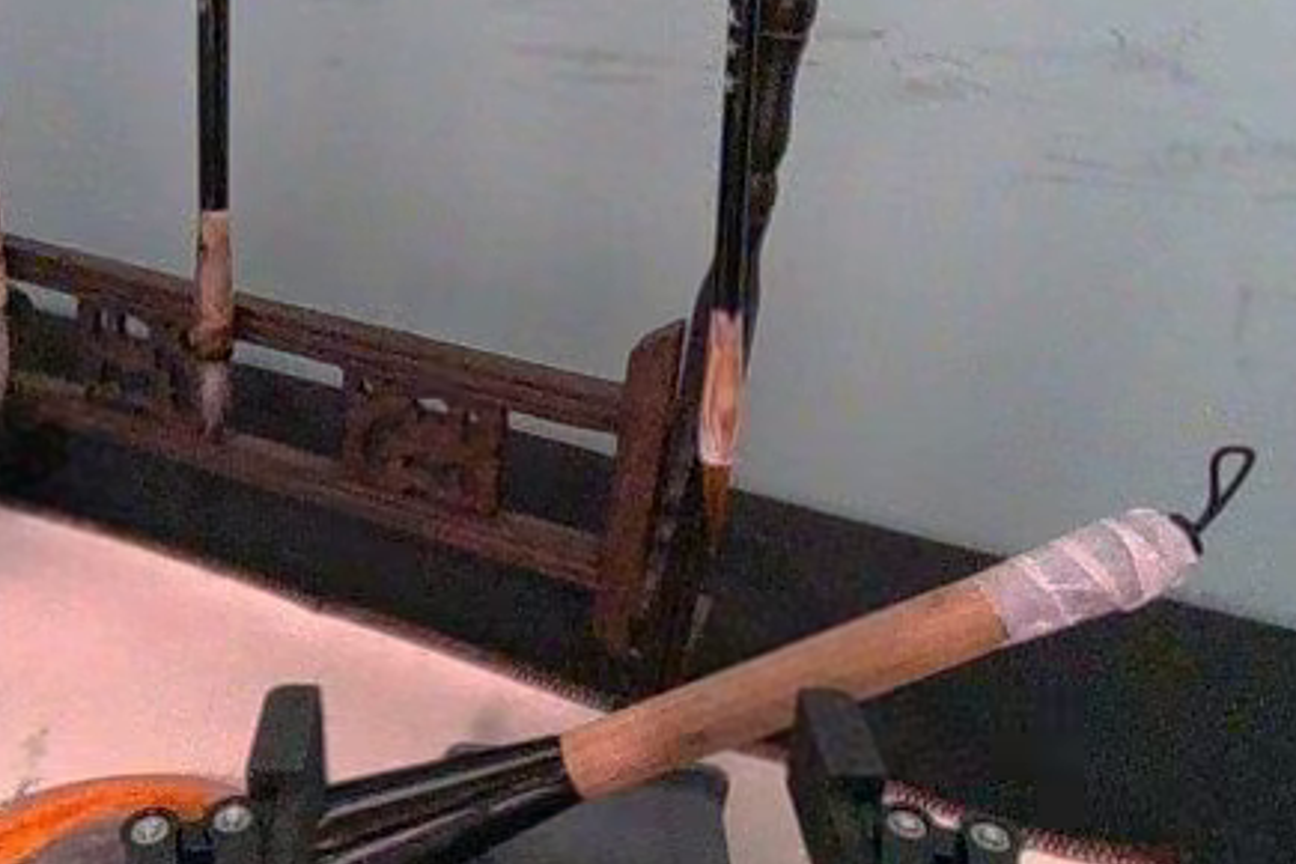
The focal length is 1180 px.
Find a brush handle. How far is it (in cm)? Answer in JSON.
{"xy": [1118, 561], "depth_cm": 19.7}
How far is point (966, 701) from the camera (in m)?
0.358
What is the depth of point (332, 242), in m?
0.513
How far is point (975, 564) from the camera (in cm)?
43.1
